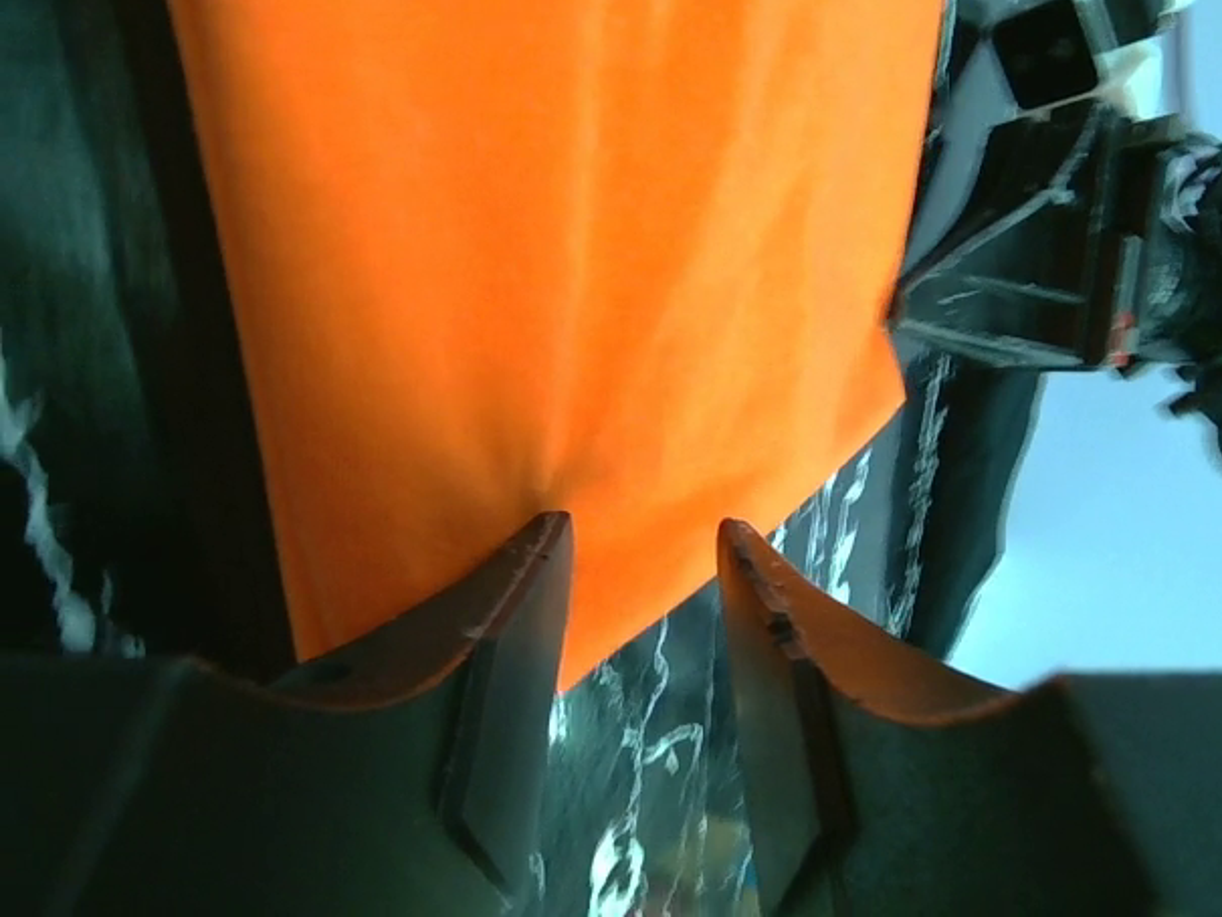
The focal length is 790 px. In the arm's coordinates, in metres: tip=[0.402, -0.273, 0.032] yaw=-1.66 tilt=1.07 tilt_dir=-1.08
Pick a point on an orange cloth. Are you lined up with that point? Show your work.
Orange cloth: pixel (562, 209)
Spot straight below the gripper: (576, 520)
Offset right in the picture ~ -0.006 m
Offset up in the picture ~ 0.061 m
Picture right, in the arm's axes = (cos(yaw), sin(yaw)) = (cos(-1.66), sin(-1.66)) = (-0.089, -0.996)
Picture up, in the arm's axes = (-sin(yaw), cos(yaw)) = (0.996, -0.089)
Move = offset right * picture right + offset up * picture up = -0.006 * (-0.089, -0.996) + 0.061 * (0.996, -0.089) = (0.061, 0.001) m
Target = tip + move = (0.402, -0.273) + (0.061, 0.001) = (0.463, -0.272) m
Length of the move = sqrt(0.061**2 + 0.001**2) = 0.061 m
Lined up (within 0.02 m)? 0.061 >= 0.02, so no
